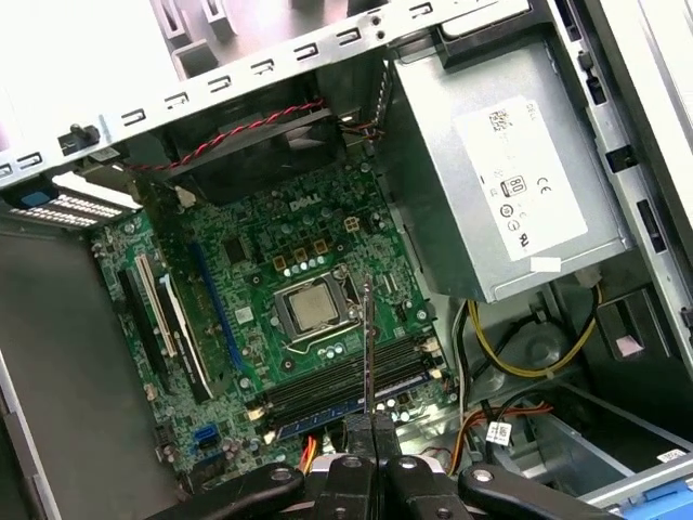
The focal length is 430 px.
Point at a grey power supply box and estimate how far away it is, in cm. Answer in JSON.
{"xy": [496, 176], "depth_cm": 21.8}
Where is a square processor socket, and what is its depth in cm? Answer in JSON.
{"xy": [314, 308], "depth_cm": 35.2}
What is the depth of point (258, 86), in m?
0.205
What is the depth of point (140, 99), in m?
0.203
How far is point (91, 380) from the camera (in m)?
0.300
